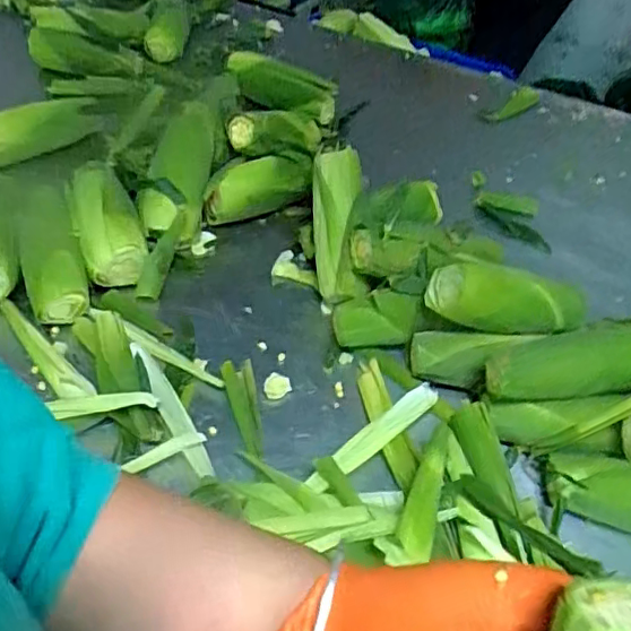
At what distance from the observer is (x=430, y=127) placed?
1.245m

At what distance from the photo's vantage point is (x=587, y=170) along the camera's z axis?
106.8 centimetres

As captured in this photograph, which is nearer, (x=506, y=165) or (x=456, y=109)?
(x=506, y=165)

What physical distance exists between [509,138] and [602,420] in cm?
58.5

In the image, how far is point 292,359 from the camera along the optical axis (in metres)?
0.780

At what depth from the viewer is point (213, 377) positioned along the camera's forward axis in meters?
0.725

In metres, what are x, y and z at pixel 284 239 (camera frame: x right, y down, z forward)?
(-0.040, -0.098, 0.837)

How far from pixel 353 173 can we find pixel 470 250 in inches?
7.65

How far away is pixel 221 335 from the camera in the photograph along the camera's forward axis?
0.804 metres

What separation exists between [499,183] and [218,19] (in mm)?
664

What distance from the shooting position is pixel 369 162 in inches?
48.30

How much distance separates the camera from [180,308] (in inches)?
32.87

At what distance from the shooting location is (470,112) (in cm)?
118.3

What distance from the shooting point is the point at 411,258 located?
0.741 meters

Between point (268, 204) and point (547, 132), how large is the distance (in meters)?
0.555

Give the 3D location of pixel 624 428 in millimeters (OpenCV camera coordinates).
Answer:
(346, 126, 730)

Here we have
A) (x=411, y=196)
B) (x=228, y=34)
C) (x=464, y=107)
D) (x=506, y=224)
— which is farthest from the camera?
(x=228, y=34)

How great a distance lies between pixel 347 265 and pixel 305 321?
0.087m

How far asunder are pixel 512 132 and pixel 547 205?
186 mm

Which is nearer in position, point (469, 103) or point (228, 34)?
point (469, 103)

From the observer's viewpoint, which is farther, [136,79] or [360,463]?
[136,79]

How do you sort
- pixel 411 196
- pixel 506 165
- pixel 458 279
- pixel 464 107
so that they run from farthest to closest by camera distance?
pixel 464 107 > pixel 506 165 > pixel 411 196 > pixel 458 279

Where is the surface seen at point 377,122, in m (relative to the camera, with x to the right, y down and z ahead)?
(0.117, -0.367, 1.239)
